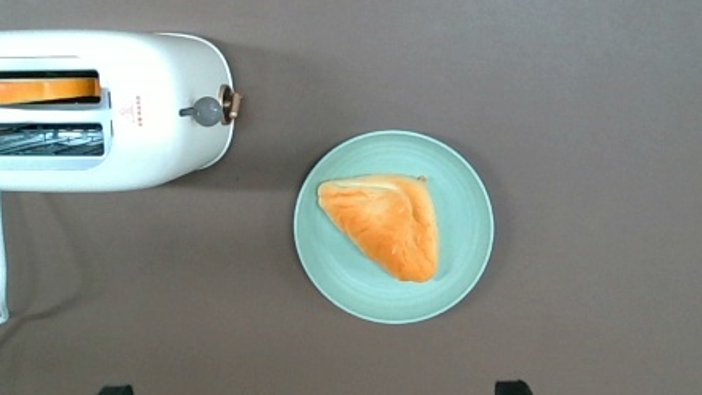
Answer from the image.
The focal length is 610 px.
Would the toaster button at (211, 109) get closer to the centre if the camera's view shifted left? Yes.
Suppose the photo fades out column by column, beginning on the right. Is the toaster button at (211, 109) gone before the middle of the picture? No.
